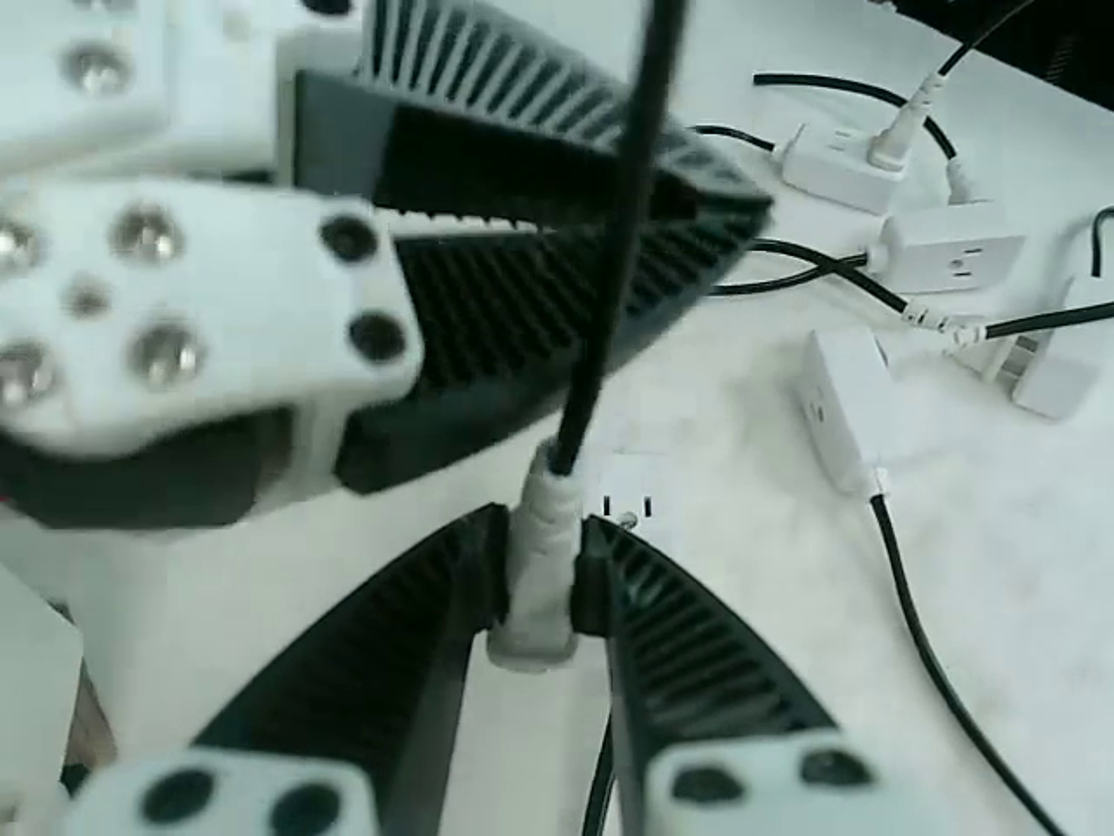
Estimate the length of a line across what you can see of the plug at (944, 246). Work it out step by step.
Actual size ≈ 3.2 cm
Edge pixels: (941, 207), (949, 290)
Size in pixels = sqrt((949 - 941)^2 + (290 - 207)^2) = 83 px
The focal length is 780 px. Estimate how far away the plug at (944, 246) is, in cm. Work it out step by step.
Distance = focal length * actual size / size in pixels = 780 * 3.2 / 83 = 30.1 cm
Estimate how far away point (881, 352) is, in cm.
25.6
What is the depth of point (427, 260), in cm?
8.5
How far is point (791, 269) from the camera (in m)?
0.33
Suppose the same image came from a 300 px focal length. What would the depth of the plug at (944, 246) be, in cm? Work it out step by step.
Distance = focal length * actual size / size in pixels = 300 * 3.2 / 83 = 11.6 cm
